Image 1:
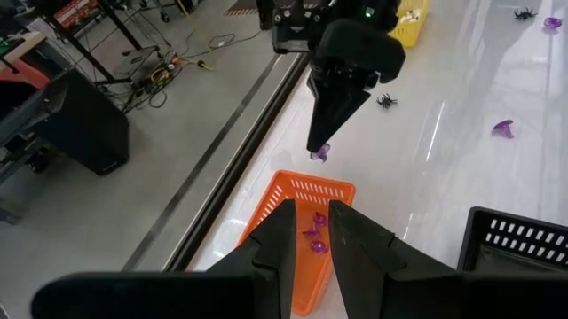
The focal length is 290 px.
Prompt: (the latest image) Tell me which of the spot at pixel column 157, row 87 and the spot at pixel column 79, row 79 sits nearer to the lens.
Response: the spot at pixel column 79, row 79

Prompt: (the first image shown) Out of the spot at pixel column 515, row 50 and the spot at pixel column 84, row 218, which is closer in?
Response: the spot at pixel column 515, row 50

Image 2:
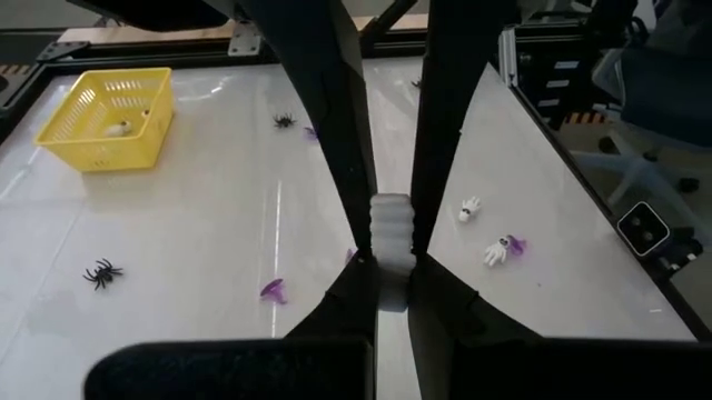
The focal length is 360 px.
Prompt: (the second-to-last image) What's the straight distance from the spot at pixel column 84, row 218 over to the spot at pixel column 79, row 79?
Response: ~1.07 metres

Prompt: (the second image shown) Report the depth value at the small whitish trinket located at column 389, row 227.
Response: ~0.10 metres

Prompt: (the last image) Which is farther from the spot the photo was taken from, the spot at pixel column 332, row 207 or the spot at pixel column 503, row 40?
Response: the spot at pixel column 503, row 40

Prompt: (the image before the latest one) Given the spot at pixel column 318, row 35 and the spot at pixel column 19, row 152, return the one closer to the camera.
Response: the spot at pixel column 318, row 35

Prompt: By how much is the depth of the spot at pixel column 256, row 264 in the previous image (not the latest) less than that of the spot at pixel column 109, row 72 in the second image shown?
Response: 0.41 metres

